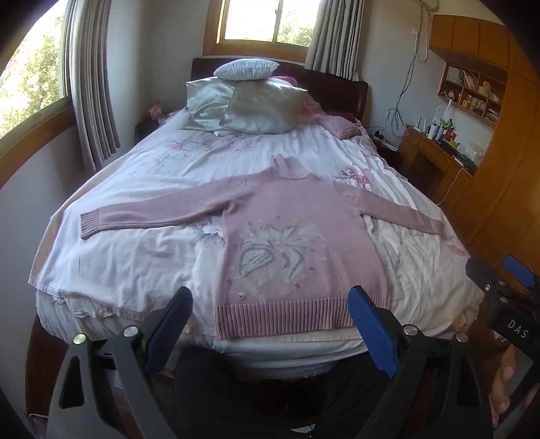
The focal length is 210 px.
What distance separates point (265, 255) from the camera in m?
0.492

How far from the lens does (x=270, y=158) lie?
0.830m

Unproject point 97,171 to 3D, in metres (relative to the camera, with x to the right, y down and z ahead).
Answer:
(-1.137, -0.382, 0.976)

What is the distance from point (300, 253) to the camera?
508 mm

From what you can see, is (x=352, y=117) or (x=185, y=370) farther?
(x=352, y=117)

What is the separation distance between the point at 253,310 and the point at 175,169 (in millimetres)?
586

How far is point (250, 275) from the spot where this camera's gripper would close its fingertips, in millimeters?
328

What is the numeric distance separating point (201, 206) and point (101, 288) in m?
0.361

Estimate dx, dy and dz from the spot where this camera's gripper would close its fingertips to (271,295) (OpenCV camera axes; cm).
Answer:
(0.4, 10.8, 29.6)

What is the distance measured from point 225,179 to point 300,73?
165.0 cm

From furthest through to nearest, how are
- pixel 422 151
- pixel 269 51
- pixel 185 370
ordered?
pixel 422 151 → pixel 269 51 → pixel 185 370

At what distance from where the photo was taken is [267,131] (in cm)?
108.6

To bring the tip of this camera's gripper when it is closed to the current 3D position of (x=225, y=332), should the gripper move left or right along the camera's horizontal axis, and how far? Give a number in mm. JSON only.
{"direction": "left", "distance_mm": 93}

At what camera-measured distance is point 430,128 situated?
1746mm

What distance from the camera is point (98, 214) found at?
0.444 meters

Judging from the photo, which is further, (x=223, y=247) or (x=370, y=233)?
(x=370, y=233)

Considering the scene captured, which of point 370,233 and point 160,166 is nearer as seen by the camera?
point 370,233

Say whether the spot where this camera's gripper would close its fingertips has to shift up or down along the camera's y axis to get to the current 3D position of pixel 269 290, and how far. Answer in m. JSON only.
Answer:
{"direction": "down", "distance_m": 0.099}

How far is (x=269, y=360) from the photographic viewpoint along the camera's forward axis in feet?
1.404

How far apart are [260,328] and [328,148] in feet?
3.365

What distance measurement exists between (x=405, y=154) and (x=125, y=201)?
272.1 centimetres

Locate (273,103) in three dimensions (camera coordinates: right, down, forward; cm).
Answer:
(2.4, -72.6, 104.8)

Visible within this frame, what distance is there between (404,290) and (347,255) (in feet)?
0.674

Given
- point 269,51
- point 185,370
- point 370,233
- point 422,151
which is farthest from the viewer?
point 422,151

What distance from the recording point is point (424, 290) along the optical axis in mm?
474

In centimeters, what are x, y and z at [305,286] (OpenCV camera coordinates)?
(7.9, 12.9, 44.6)

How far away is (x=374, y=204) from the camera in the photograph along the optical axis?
709mm
